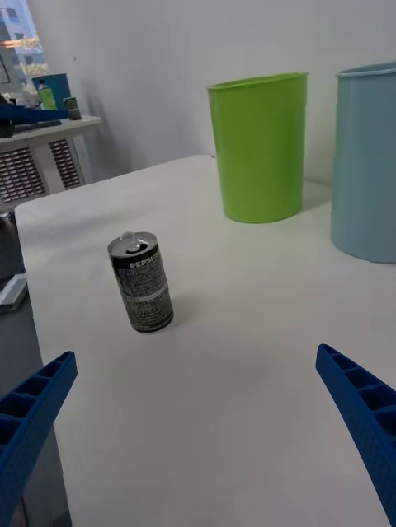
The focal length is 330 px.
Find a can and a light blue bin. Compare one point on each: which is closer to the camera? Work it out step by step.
Can: at (138, 266), depth ≈ 31.8 cm
Light blue bin: at (363, 215), depth ≈ 40.3 cm
Comparison: 31.8 < 40.3
Closer: can
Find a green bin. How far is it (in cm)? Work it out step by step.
Location: (259, 136)
Edge pixels: (217, 154), (304, 144)
Apparent size = √((304 - 217)² + (154 - 144)²) = 88 px
Real size ≈ 14.4 cm
Distance = focal length · real size / apparent size = 330 · 14.4 / 88 = 54.0 cm
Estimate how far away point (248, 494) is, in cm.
21.3
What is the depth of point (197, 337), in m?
0.348
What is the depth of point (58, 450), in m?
0.258
